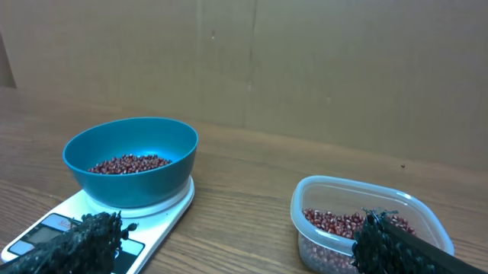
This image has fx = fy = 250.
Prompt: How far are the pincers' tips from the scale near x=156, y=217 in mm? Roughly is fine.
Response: 259 mm

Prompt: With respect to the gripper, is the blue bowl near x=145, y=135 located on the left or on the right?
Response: left

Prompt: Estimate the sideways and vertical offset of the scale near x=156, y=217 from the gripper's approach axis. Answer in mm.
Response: 111 mm left, 157 mm down

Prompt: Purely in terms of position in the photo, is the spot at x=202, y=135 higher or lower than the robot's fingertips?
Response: higher

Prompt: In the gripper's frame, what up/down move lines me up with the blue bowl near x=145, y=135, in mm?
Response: 99 mm down

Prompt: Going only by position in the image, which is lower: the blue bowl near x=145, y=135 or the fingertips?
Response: the fingertips

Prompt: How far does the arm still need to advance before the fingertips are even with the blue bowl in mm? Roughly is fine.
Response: 300 mm

